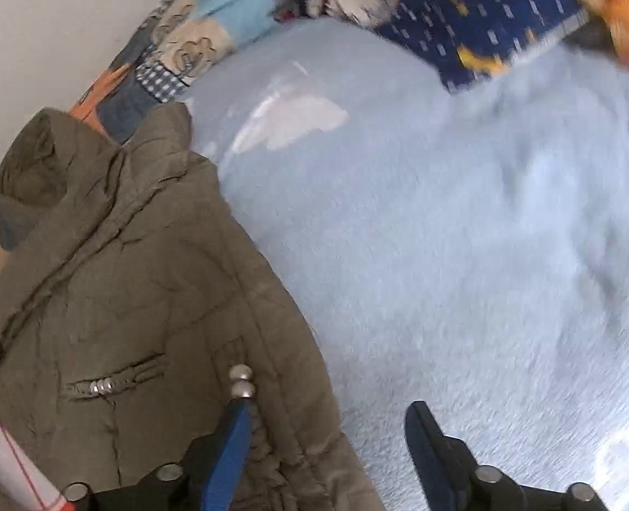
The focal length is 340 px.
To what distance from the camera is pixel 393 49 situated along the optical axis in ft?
1.179

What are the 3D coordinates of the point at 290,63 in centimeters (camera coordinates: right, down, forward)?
(-3.6, -27.9, 43.1)

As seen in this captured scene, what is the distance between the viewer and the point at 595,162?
16.9cm

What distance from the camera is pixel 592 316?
0.125m

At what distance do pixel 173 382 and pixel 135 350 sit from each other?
0.044 meters

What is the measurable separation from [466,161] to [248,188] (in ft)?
0.575

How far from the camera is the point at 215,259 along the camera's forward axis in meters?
0.194

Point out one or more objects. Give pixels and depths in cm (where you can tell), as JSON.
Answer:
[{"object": "dark blue patterned cloth", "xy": [487, 10]}, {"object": "patchwork quilt", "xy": [201, 32]}, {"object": "blanket", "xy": [498, 269], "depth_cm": 15.8}, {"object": "jacket", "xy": [140, 335], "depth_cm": 18.8}]

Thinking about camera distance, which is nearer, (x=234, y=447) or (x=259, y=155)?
(x=234, y=447)

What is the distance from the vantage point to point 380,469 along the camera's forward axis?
0.129 metres

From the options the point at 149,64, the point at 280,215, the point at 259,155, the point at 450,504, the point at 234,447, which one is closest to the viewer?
the point at 450,504

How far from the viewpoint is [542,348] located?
129 millimetres

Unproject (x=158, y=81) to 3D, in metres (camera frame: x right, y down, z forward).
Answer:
(-0.312, -0.367, 0.574)

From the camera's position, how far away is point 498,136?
210mm

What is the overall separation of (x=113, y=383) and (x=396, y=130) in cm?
27.3

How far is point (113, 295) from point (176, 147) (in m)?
0.173

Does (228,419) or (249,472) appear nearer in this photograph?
(228,419)

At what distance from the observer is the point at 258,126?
1.128 ft
